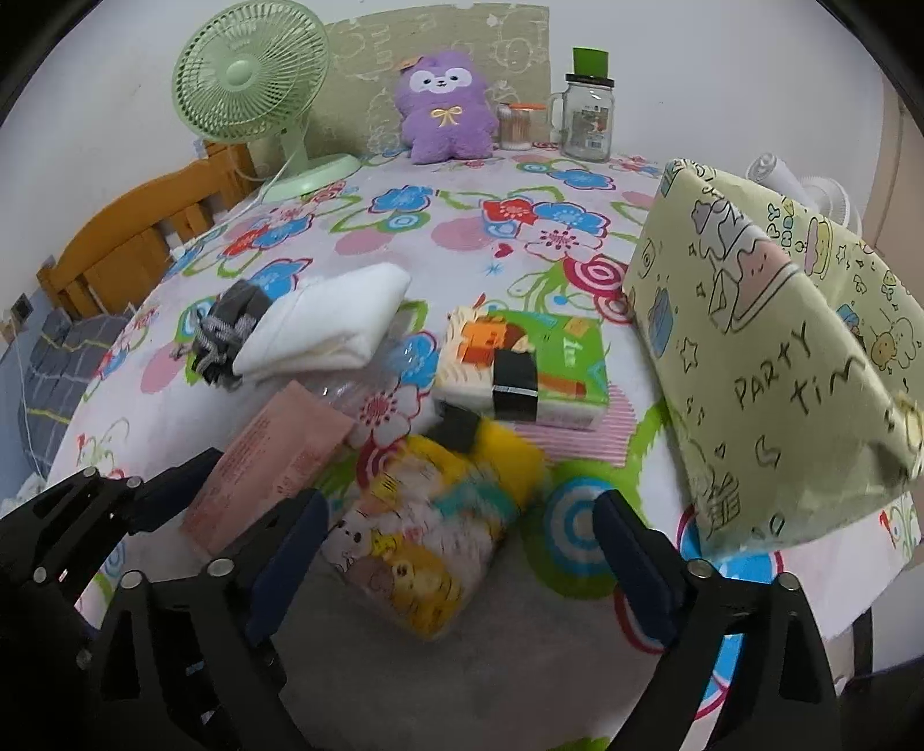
Query: Could a parallel gripper set to 0.14 m close around the green tissue pack located at 532,364? Return a boolean.
Result: True
Query: Which has the larger depth value, the purple plush or the yellow cartoon tissue pack located at 439,520? Tell me briefly.
Result: Probably the purple plush.
